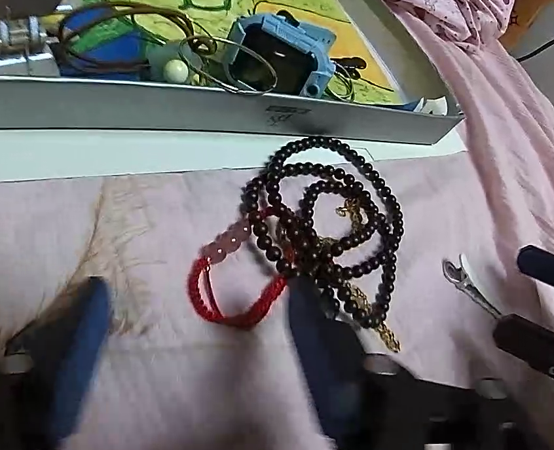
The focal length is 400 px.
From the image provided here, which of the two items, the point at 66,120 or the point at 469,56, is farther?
the point at 469,56

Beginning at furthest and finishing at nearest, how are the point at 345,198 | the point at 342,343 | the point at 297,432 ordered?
the point at 345,198 > the point at 297,432 > the point at 342,343

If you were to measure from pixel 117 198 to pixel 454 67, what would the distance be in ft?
1.24

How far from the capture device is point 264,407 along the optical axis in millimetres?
124

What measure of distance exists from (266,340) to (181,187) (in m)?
0.07

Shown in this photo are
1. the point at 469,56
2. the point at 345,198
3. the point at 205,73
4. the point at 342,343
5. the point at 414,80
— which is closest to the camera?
the point at 342,343

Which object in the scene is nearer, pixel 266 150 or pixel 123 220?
pixel 123 220

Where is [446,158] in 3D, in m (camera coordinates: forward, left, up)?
(0.285, -0.131, 0.047)

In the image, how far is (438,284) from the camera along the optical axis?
204 mm

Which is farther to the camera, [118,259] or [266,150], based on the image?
[266,150]

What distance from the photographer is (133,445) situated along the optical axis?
0.318ft

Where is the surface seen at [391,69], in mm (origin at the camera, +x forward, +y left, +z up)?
(310, -100, 125)

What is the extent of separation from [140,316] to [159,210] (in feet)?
0.14

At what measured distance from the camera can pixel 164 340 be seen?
118 mm

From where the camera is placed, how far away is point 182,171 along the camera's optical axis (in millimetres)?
158

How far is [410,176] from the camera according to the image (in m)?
0.24

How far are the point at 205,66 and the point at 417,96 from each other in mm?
188

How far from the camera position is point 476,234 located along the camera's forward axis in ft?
0.82

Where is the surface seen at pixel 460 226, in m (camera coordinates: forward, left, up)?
(0.245, -0.121, -0.003)

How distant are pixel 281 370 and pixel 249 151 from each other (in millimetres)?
98

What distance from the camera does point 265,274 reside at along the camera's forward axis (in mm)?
153

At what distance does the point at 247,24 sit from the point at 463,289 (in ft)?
0.60

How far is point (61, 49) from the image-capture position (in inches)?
5.46
